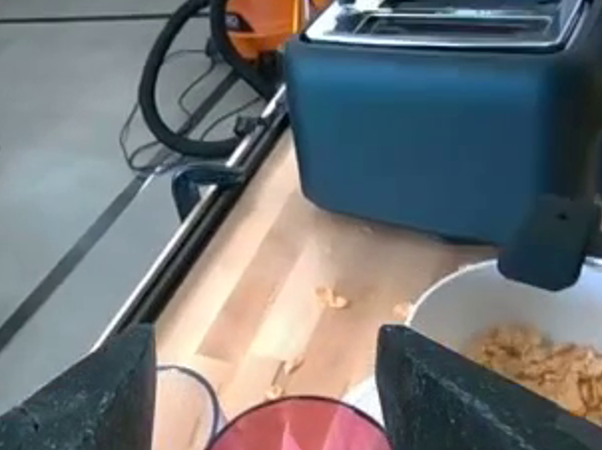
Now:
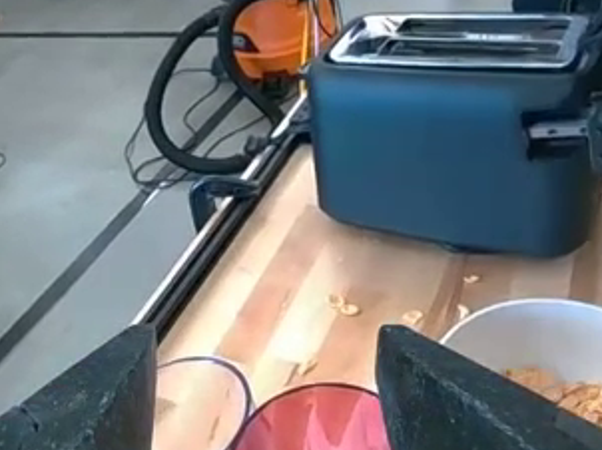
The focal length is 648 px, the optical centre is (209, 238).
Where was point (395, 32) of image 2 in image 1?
[378, 9]
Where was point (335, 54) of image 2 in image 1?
[314, 33]
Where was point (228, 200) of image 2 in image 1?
[212, 188]
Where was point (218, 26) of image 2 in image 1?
[210, 6]
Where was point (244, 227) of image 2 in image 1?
[229, 217]
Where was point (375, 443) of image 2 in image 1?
out of view
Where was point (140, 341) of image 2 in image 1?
on the gripper
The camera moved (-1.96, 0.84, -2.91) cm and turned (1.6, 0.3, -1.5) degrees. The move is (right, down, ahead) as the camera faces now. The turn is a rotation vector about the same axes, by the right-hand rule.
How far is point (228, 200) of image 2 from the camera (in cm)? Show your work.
Same point in image 1: (212, 188)
Lens distortion: small
Without the rotation = (212, 188) rotated by (-1.6, -0.3, 1.5) degrees = (210, 206)
Parallax in x = 210 − 228 = -18 px
Pixels from centre = 210 − 209 = 1 px
Depth = (focal length × move right − pixels from centre × move ahead) ÷ parallax = (648 × (-1.96) − 1 × (-2.91)) ÷ (-18) = (-1270.08 − (-2.91)) ÷ (-18) = -1267.17 ÷ (-18) = 70.4 cm
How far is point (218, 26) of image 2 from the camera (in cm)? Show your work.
Same point in image 1: (210, 6)
Lens distortion: small
Without the rotation = (210, 6) rotated by (-1.6, -0.3, 1.5) degrees = (212, 26)
Parallax in x = 212 − 218 = -6 px, too small to triangulate
Estimated depth ≈ 262.5 cm
